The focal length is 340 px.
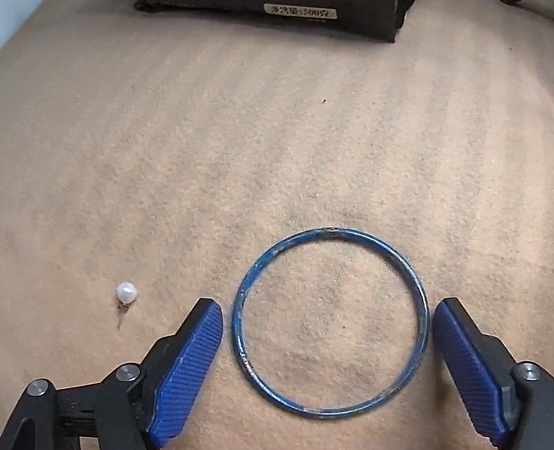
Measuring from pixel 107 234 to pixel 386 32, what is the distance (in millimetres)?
181

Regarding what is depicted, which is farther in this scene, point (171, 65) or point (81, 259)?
point (171, 65)

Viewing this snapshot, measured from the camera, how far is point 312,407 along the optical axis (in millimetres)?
106

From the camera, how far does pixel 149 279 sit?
137 millimetres

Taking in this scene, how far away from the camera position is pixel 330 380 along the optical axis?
0.11 meters

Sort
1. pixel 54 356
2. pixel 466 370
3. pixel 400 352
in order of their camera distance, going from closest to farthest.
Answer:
pixel 466 370 < pixel 400 352 < pixel 54 356

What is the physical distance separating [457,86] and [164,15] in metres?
0.22

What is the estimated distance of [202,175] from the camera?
152mm

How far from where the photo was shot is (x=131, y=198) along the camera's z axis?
0.508ft

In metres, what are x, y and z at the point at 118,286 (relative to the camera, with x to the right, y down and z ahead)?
(-0.068, 0.026, 0.133)

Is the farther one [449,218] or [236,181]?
[236,181]

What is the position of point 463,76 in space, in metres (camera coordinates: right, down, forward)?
(0.097, -0.080, 0.150)

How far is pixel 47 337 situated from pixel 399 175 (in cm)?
18.2

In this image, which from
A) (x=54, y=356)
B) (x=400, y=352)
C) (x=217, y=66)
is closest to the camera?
(x=400, y=352)

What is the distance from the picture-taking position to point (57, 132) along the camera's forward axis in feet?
0.62

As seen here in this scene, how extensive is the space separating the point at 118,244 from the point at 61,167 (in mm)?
77

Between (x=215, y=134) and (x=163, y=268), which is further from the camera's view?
(x=215, y=134)

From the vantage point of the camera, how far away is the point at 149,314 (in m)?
0.13

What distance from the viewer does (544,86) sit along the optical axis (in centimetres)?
14.1

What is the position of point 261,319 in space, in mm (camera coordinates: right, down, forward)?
(-6, 34, 122)

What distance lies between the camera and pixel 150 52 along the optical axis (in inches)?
7.97

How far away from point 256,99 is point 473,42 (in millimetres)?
135
